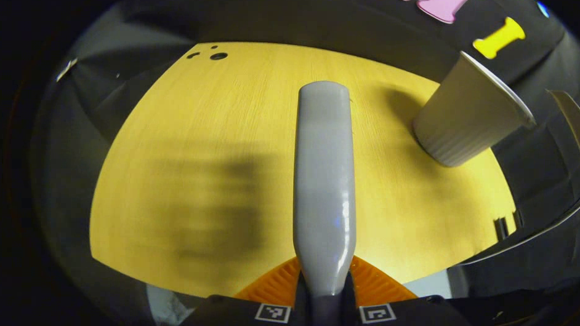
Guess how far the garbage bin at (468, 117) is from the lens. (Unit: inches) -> 9.6 inches
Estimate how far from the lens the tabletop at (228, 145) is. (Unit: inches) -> 12.8 inches
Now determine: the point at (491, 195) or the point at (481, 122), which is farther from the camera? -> The point at (491, 195)
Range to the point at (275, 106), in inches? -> 15.2 inches
